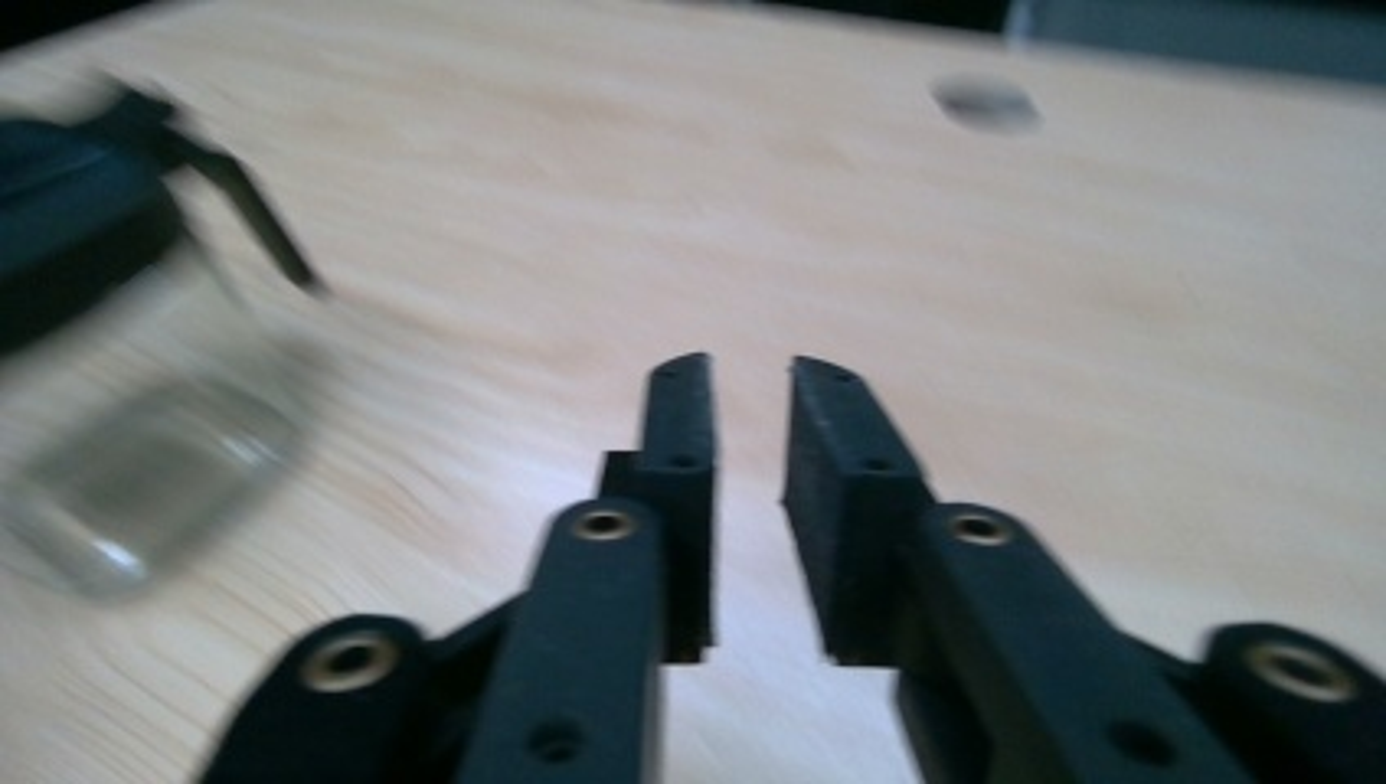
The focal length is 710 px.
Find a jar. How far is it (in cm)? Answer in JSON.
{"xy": [152, 409], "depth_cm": 22.6}
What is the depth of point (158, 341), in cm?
25.0
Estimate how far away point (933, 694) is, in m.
0.067
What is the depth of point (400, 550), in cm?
18.9
